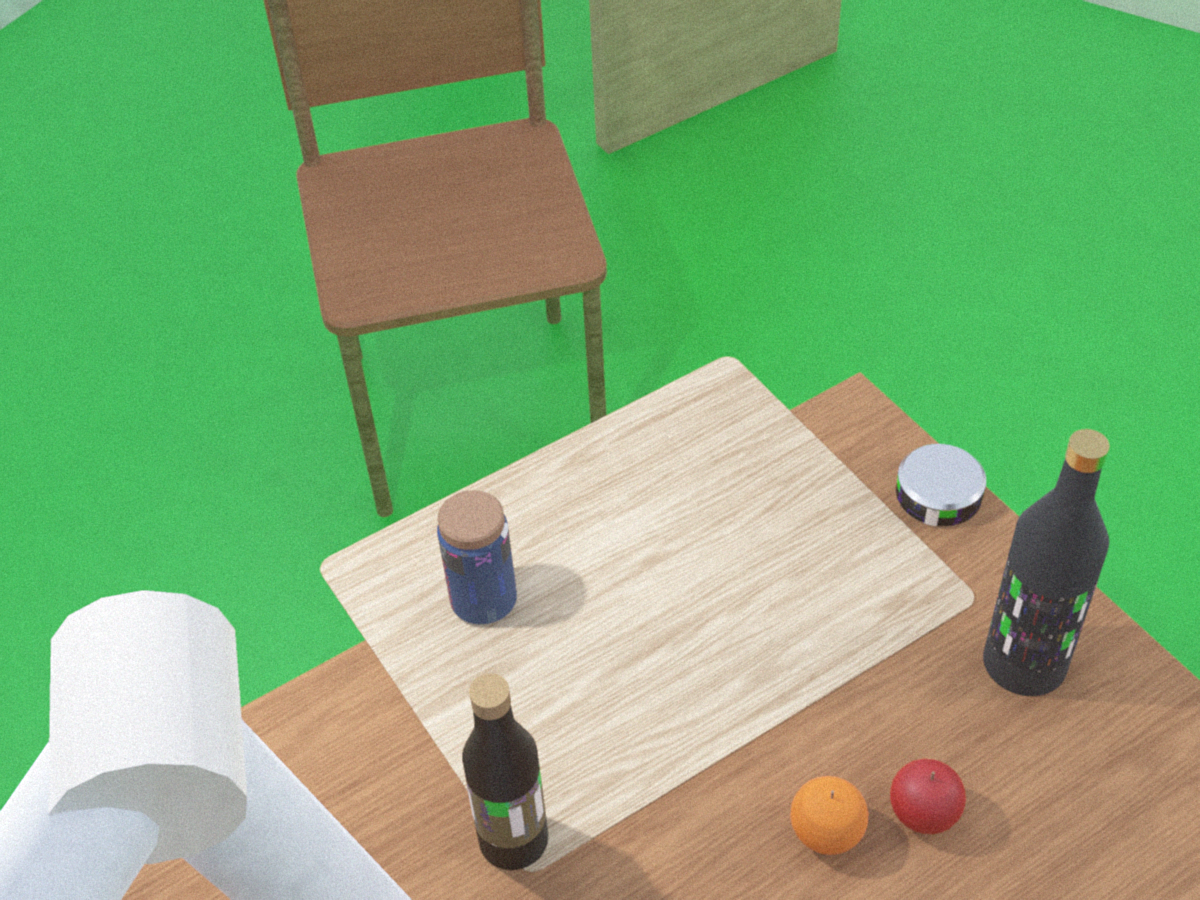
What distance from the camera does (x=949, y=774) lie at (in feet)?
4.319

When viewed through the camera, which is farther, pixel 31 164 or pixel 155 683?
pixel 31 164

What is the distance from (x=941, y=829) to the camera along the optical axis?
131.3 centimetres

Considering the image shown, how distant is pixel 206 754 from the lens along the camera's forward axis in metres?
0.718

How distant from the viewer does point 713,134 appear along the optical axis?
335.3cm

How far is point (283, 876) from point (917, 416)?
2123mm

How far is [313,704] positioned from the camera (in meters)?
1.448

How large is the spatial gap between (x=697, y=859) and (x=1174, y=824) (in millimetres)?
404

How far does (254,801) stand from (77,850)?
0.102m

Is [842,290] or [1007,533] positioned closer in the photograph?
[1007,533]

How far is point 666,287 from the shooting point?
3.049 metres

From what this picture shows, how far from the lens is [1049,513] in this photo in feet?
4.182

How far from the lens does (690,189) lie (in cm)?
323.8

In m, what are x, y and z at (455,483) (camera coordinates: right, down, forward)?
(-0.250, 0.058, 2.744)

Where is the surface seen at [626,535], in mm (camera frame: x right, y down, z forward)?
(26, 84, 1560)

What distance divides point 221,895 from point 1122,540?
1.754 metres

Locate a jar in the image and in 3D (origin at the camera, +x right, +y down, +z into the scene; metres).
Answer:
[477,557], at (-0.109, 0.096, 1.412)

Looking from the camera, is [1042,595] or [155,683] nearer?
[155,683]
